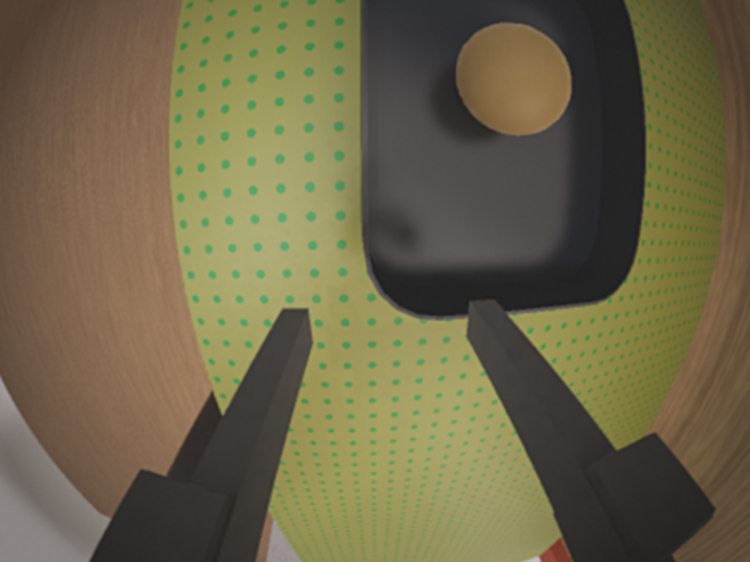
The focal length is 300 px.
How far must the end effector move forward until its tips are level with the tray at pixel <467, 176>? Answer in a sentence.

The gripper's remaining advance to be level with the tray is 8.0 centimetres.

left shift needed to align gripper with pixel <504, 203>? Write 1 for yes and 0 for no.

0

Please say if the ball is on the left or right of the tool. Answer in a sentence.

In the photo, the ball is found to the right of the gripper.

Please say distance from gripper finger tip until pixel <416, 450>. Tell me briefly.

Straight-line range from the fingertips to pixel <416, 450>: 21.1 centimetres.

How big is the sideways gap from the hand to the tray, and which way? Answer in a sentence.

Lining my fingers up with the tray takes a sideways move of 5.5 centimetres right.

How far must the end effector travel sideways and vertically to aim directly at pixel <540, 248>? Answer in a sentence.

To line the gripper up with pixel <540, 248>, it should move 11.8 centimetres right and 1.1 centimetres up.

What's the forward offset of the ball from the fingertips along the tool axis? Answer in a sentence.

The approach-axis offset between the TCP and the ball is 2.0 centimetres.

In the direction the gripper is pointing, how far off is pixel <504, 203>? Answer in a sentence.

Counting only the direction the gripper points, pixel <504, 203> is ahead of the jaw tips by 8.1 centimetres.

